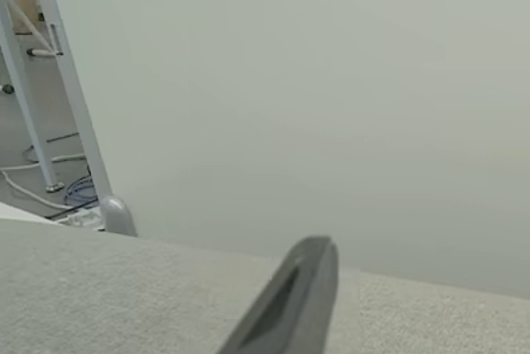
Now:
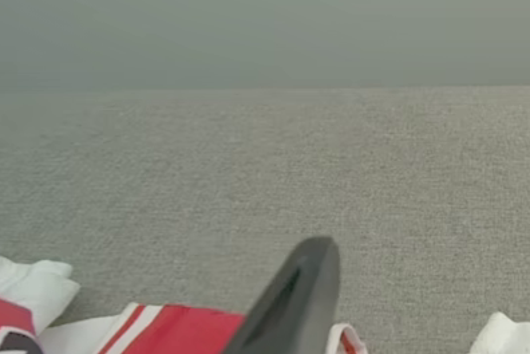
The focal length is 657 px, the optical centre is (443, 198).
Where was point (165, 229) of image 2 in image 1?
out of view
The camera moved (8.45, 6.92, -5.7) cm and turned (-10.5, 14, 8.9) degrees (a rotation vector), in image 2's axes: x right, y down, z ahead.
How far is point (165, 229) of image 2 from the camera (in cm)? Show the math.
In image 1: out of view, so can't triangulate
Depth ≈ 30.9 cm
